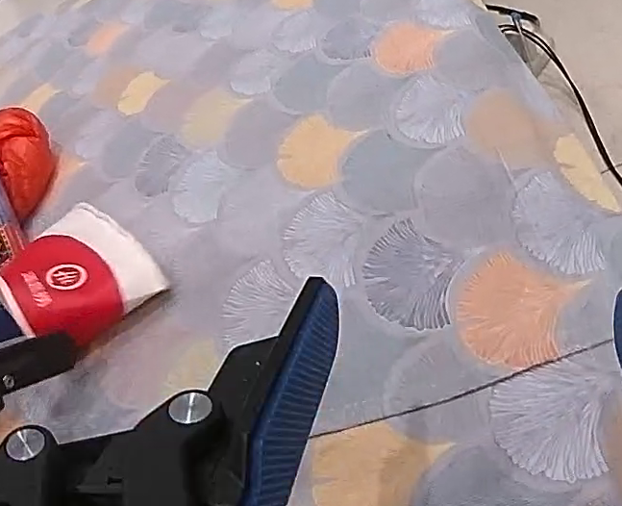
What distance separates the spot at column 276, row 267 from the camera?
A. 578 millimeters
B. 57 millimeters
C. 267 millimeters
D. 123 millimeters
=> C
What distance separates the spot at column 401, row 321 from the camera?
A. 107 millimeters
B. 225 millimeters
=> B
Which is nearer to us in this shot, the spot at column 514, row 391 or the spot at column 287, row 149?
A. the spot at column 514, row 391
B. the spot at column 287, row 149
=> A
camera to the spot at column 179, row 177 distance pls
A. 336 millimeters
B. 162 millimeters
=> A
